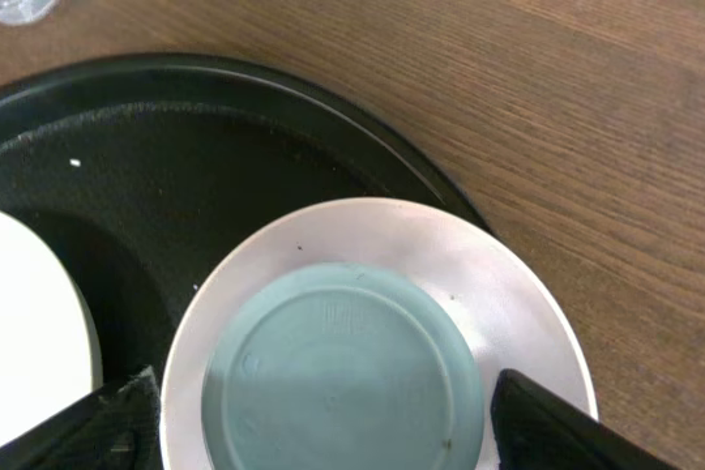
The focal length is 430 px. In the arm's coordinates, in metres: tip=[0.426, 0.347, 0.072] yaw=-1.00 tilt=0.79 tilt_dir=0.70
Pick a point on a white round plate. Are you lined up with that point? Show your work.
White round plate: at (396, 235)
Going straight down, the gripper lands at: (344, 388)
Error right in the picture ≈ 0.021 m
Error up in the picture ≈ 0.047 m
Picture right, in the arm's axes = (cos(yaw), sin(yaw)) = (cos(-1.00), sin(-1.00)) = (0.540, -0.841)
Picture up, in the arm's axes = (-sin(yaw), cos(yaw)) = (0.841, 0.540)
Move = error right × picture right + error up × picture up = 0.021 × (0.540, -0.841) + 0.047 × (0.841, 0.540) = (0.051, 0.008) m
Target = tip + move = (0.426, 0.347) + (0.051, 0.008) = (0.477, 0.355) m
Distance to move = √(0.051² + 0.008²) = 0.052 m
Lined up (within 0.02 m)? 0.052 ≥ 0.02, so no
